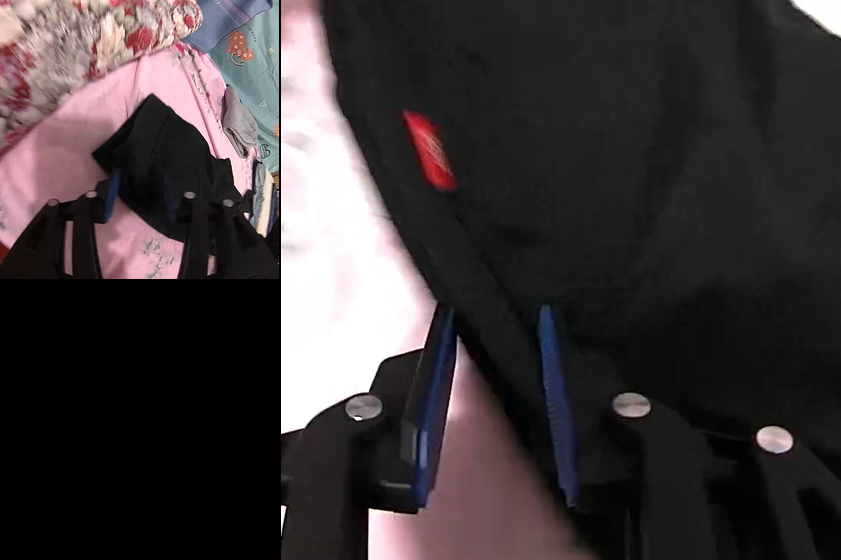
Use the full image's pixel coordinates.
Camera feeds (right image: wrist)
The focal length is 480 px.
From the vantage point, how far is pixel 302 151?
15.7cm

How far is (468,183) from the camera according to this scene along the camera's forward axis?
14.2 centimetres

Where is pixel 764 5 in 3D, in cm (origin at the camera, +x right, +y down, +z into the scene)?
(8.8, -10.6, 15.8)

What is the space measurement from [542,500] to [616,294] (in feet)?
0.21

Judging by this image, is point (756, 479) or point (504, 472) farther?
point (504, 472)

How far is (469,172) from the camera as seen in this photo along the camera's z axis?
14.3cm

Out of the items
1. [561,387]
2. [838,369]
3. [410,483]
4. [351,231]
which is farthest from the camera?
[351,231]

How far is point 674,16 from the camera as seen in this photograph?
155 mm

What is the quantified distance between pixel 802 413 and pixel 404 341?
11.9 cm

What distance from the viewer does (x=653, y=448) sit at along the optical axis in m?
0.07

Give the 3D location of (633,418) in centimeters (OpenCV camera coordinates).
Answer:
(1.3, 2.5, 8.1)

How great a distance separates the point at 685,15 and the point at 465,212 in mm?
111

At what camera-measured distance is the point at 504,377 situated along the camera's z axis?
130 millimetres

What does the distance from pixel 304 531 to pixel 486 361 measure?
0.272 ft

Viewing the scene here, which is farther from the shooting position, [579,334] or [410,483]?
[579,334]

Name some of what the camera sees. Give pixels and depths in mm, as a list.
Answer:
- pants (658,125): 142 mm
- small red label (429,150): 145 mm

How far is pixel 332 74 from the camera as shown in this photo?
6.59 inches

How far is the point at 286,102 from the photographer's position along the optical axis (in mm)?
165
